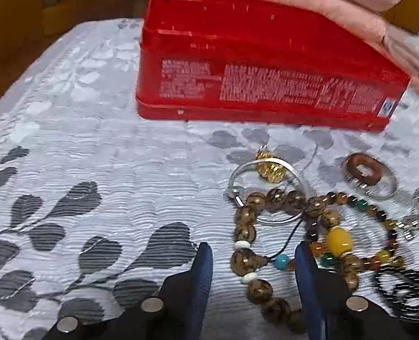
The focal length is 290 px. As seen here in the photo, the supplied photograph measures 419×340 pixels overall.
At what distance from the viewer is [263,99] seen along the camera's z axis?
216 mm

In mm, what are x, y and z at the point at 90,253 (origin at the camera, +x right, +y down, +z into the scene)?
(-58, 39, 127)

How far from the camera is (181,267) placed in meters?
0.131

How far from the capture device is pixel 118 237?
0.450 ft

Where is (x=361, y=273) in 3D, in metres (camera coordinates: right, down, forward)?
(0.081, 0.057, 0.135)

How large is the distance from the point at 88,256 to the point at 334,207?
14.6cm

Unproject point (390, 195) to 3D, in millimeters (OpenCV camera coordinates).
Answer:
(133, 19, 186)

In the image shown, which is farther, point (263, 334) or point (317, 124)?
point (317, 124)

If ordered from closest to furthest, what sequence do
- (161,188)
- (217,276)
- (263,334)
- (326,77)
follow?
(263,334) < (217,276) < (161,188) < (326,77)

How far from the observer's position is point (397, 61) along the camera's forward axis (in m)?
0.792

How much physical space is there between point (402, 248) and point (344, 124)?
132 mm

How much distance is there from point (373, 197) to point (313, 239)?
72 millimetres

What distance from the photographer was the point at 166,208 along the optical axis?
6.12 inches

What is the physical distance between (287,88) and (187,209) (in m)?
0.122

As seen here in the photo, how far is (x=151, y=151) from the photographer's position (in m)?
0.188

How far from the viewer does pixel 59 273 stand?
0.116 m

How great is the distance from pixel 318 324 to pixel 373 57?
12.19 inches

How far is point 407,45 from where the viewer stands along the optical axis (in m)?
0.848

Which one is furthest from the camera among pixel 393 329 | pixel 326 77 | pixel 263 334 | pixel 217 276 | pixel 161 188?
pixel 326 77

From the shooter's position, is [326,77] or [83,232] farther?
[326,77]

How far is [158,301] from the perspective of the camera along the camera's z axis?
0.260 feet

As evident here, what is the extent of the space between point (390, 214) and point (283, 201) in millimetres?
84

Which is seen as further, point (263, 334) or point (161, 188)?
point (161, 188)
